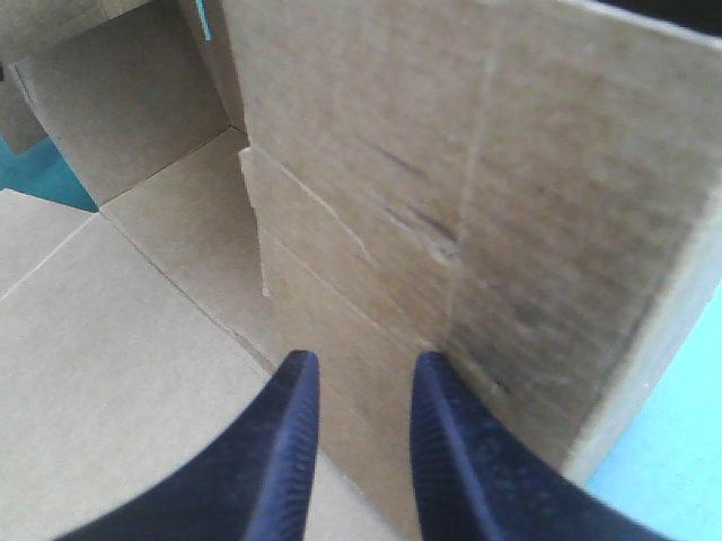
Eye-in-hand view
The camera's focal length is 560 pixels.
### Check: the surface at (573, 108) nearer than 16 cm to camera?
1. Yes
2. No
1.

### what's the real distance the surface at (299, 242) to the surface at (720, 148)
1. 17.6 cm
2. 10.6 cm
2.

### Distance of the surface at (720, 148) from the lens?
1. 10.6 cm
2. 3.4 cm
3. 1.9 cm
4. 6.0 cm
4.

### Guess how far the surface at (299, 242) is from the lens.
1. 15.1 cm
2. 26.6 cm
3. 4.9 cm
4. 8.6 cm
1.

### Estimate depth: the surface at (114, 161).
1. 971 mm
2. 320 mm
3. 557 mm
2.

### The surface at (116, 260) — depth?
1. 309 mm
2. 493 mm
1.

